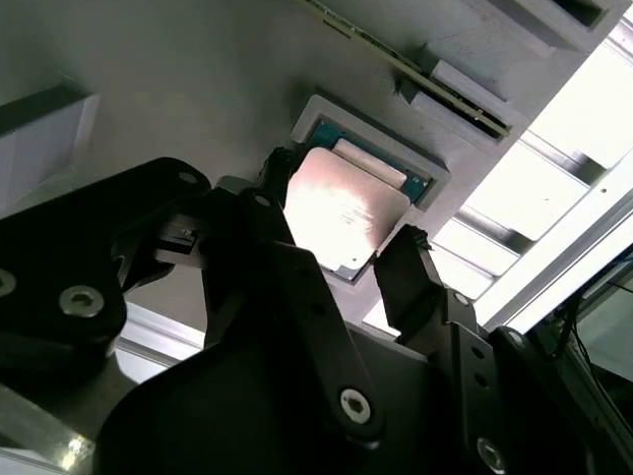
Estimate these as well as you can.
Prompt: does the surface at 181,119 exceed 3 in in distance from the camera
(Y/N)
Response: Y.

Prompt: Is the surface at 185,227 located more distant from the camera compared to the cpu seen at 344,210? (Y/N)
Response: N.

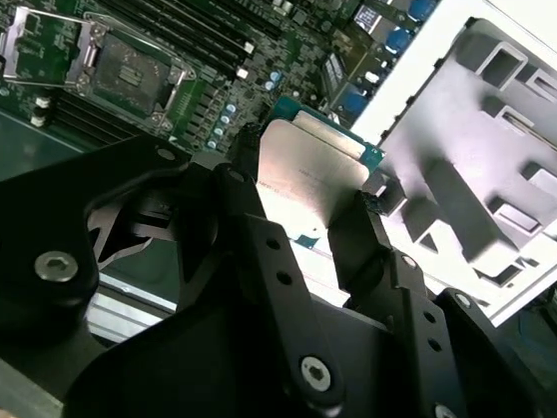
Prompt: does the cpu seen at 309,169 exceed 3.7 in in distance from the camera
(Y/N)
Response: Y.

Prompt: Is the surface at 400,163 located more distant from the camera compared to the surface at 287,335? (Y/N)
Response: Y.

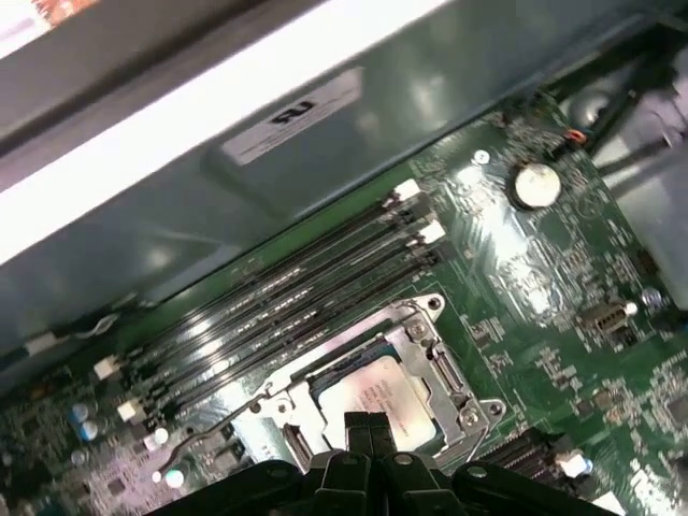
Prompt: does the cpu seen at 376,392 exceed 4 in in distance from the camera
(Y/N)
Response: Y.

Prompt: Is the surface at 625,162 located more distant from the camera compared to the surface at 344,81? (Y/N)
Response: Y.

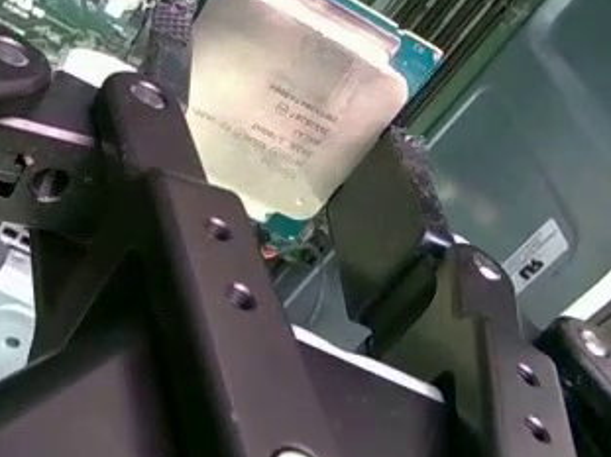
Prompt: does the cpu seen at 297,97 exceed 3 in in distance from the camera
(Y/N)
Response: Y.

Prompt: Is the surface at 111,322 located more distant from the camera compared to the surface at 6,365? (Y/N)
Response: N.

